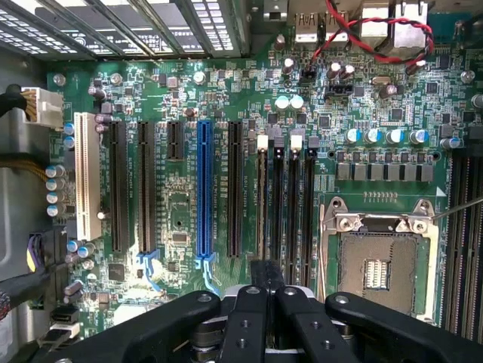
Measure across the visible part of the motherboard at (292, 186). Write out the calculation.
Actual size: about 26.8 cm
Endpoints: (49, 194), (451, 181)
Apparent size = sqrt((451 - 49)^2 + (194 - 181)^2) = 402 px
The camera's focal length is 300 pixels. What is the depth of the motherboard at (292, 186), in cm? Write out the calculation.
Distance = focal length * actual size / apparent size = 300 * 26.8 / 402 = 20.0 cm
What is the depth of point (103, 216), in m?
0.20
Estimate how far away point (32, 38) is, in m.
0.17
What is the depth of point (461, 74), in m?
0.18
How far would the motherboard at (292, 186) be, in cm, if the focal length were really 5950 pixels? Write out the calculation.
Distance = focal length * actual size / apparent size = 5950 * 26.8 / 402 = 396.7 cm
